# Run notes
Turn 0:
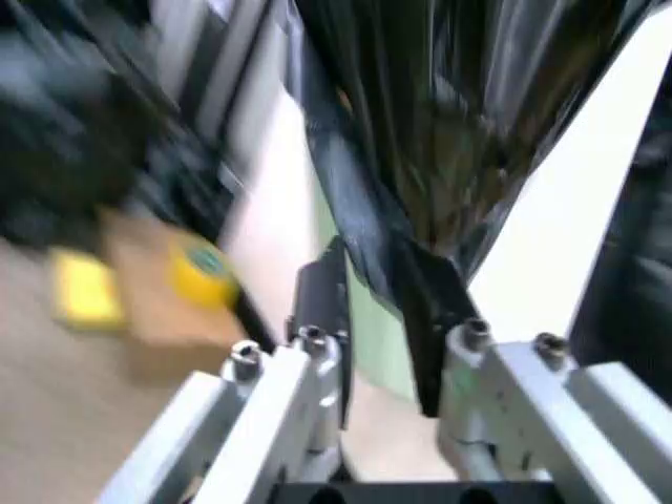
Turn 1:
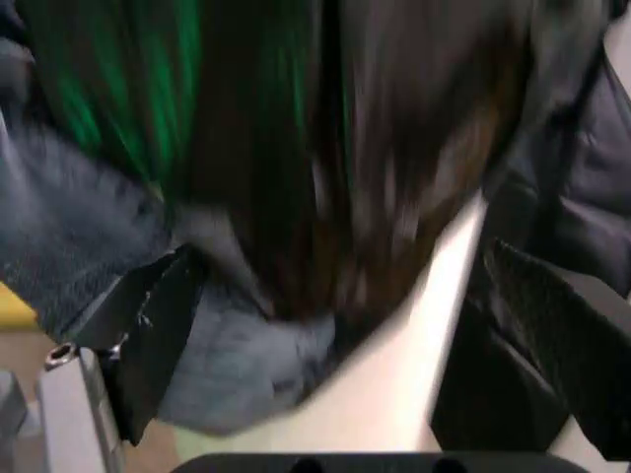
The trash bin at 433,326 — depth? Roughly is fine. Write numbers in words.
thirty-six centimetres

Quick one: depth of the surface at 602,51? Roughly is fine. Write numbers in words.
thirty-one centimetres

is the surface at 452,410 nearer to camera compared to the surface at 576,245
no

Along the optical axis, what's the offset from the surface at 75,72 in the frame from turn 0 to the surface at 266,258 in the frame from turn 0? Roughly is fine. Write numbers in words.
twenty-eight centimetres

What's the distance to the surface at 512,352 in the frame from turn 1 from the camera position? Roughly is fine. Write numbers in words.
thirty centimetres

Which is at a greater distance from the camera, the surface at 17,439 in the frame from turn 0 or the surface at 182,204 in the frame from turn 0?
the surface at 182,204 in the frame from turn 0

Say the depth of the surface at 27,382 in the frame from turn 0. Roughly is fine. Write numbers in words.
forty centimetres

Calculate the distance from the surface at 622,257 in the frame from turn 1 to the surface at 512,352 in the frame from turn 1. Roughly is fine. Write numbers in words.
ten centimetres

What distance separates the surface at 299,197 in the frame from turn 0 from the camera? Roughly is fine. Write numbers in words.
seventy-one centimetres

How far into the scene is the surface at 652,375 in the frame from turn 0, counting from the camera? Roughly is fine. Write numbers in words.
thirty centimetres

